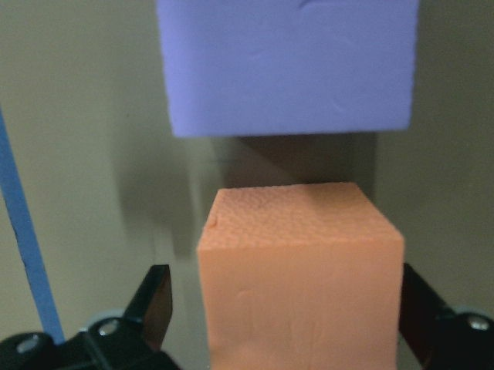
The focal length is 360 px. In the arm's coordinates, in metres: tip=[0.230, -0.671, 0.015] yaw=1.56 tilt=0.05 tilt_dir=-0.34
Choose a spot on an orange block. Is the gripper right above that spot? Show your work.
Orange block: pixel (300, 263)
Where the gripper would land: (279, 271)
Offset right in the image ≈ 0.005 m
Offset up in the image ≈ 0.028 m
Image right, in the arm's axes = (cos(yaw), sin(yaw)) = (cos(1.56), sin(1.56)) = (0.011, 1.000)
Image up, in the arm's axes = (-sin(yaw), cos(yaw)) = (-1.000, 0.011)
Move = offset right · image right + offset up · image up = 0.005 · (0.011, 1.000) + 0.028 · (-1.000, 0.011) = (-0.028, 0.005) m
New position = tip + move = (0.230, -0.671) + (-0.028, 0.005) = (0.202, -0.666) m
Length of the move = √((-0.028)² + 0.005²) = 0.028 m
Lined up (within 0.02 m)? 0.028 ≥ 0.02, so no
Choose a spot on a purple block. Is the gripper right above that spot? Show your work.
Purple block: pixel (289, 66)
Where the gripper would land: (279, 271)
Offset right in the image ≈ 0.001 m
Offset up in the image ≈ 0.083 m
Image right, in the arm's axes = (cos(yaw), sin(yaw)) = (cos(1.56), sin(1.56)) = (0.011, 1.000)
Image up, in the arm's axes = (-sin(yaw), cos(yaw)) = (-1.000, 0.011)
Move = offset right · image right + offset up · image up = 0.001 · (0.011, 1.000) + 0.083 · (-1.000, 0.011) = (-0.083, 0.002) m
New position = tip + move = (0.230, -0.671) + (-0.083, 0.002) = (0.147, -0.669) m
Length of the move = √((-0.083)² + 0.002²) = 0.083 m
Lined up (within 0.02 m)? 0.083 ≥ 0.02, so no
